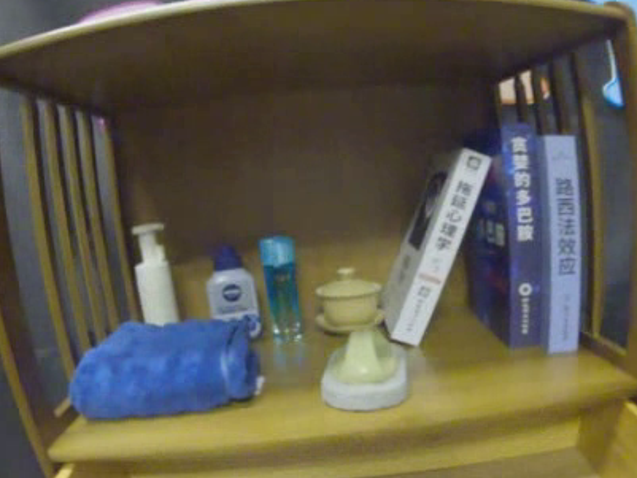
* **real distance the slim blue bottle at (280, 288) to the white pump bottle at (153, 275):** 16 cm
* **the white pump bottle at (153, 275) depth:** 62 cm
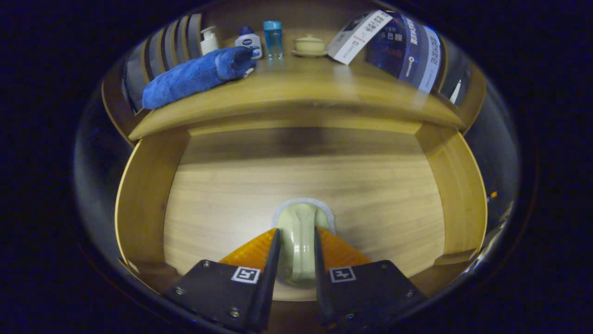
* **real distance the point at (238, 206) to the point at (398, 198):** 23 cm
* **the point at (238, 206) depth:** 19 cm
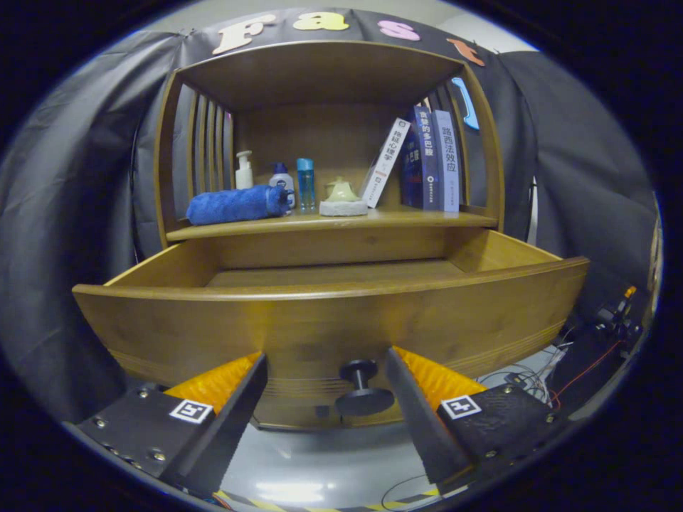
* **real distance the rolled blue towel at (237, 205) to the white pump bottle at (243, 171):** 25 cm
* **the rolled blue towel at (237, 205) depth:** 34 cm
